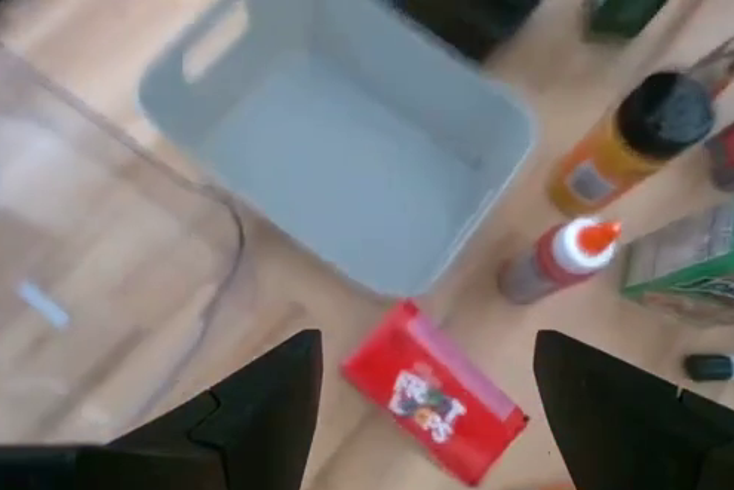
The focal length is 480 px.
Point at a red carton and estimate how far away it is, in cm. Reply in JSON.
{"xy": [432, 394], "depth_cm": 19.1}
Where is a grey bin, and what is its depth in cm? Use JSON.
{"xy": [340, 141], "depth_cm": 34.4}
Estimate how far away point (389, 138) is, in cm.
34.8
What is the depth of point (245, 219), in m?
0.326
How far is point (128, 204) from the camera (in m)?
0.319
